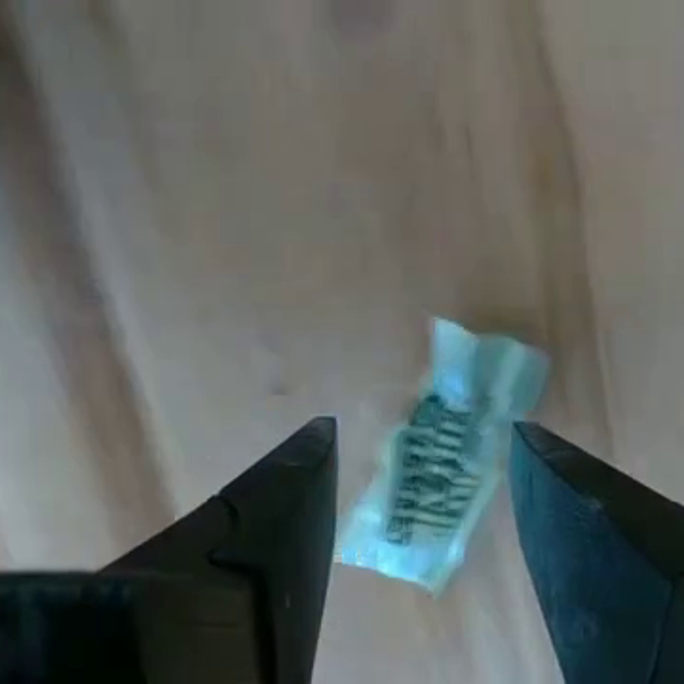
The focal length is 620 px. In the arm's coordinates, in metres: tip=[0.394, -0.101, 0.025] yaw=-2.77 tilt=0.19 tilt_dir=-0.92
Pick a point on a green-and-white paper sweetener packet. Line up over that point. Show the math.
Green-and-white paper sweetener packet: at (413, 519)
Where the gripper would land: (430, 423)
Offset right in the image: about -0.003 m
Offset up in the image: about -0.021 m
Image right, in the arm's axes = (cos(yaw), sin(yaw)) = (cos(-2.77), sin(-2.77)) = (-0.932, -0.363)
Image up, in the arm's axes = (-sin(yaw), cos(yaw)) = (0.363, -0.932)
Move = offset right * image right + offset up * image up = -0.003 * (-0.932, -0.363) + (-0.021) * (0.363, -0.932) = (-0.005, 0.021) m
New position = tip + move = (0.394, -0.101) + (-0.005, 0.021) = (0.389, -0.080) m
Distance to move = sqrt((-0.005)^2 + 0.021^2) = 0.022 m
Lined up already (within 0.02 m)? 0.022 >= 0.02, so no
